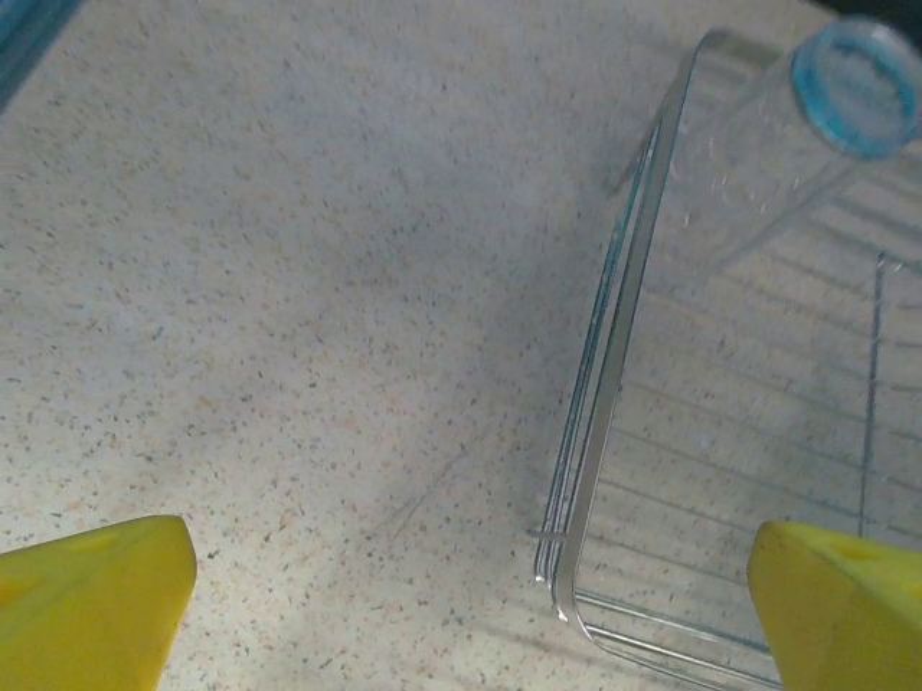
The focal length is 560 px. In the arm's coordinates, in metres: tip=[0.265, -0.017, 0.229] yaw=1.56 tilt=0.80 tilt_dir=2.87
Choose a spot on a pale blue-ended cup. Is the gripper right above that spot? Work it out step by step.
Pale blue-ended cup: pixel (850, 87)
Spot straight below the gripper: (364, 522)
Offset right in the image: about 0.174 m
Offset up in the image: about 0.175 m
Image right, in the arm's axes = (cos(yaw), sin(yaw)) = (cos(1.56), sin(1.56)) = (0.011, 1.000)
Image up, in the arm's axes = (-sin(yaw), cos(yaw)) = (-1.000, 0.011)
Move = offset right * image right + offset up * image up = 0.174 * (0.011, 1.000) + 0.175 * (-1.000, 0.011) = (-0.173, 0.176) m
New position = tip + move = (0.265, -0.017) + (-0.173, 0.176) = (0.092, 0.159) m
Length of the move = sqrt((-0.173)^2 + 0.176^2) = 0.247 m
Lined up (within 0.02 m)? 0.247 >= 0.02, so no
